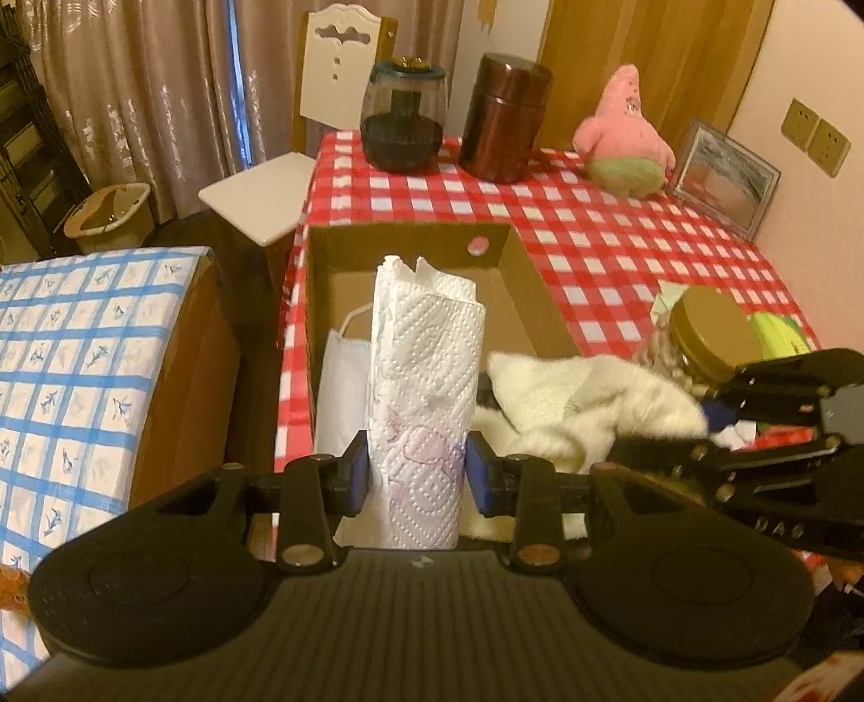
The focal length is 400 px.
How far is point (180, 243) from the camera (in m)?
1.497
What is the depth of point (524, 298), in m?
0.398
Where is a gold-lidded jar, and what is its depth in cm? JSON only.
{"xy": [697, 344], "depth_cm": 24.6}
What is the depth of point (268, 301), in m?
1.337
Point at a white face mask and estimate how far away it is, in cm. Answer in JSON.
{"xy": [343, 391], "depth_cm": 28.4}
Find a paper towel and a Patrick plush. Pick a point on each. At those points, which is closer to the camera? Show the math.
Paper towel: at (427, 315), depth ≈ 14.4 cm
Patrick plush: at (628, 159), depth ≈ 55.2 cm
Depths: 14.4 < 55.2
Answer: paper towel
